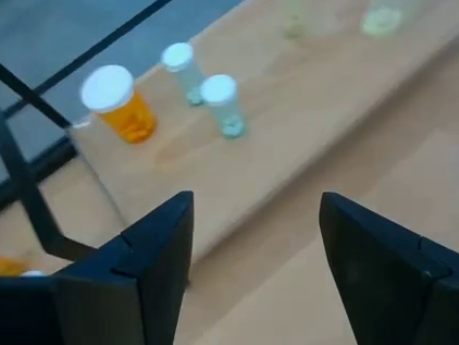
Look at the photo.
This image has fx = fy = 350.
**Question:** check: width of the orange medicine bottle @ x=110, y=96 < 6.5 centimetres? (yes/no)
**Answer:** yes

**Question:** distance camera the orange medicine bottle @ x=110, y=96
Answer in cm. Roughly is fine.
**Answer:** 29 centimetres

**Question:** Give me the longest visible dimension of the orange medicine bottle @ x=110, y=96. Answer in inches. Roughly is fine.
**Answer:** 3 inches

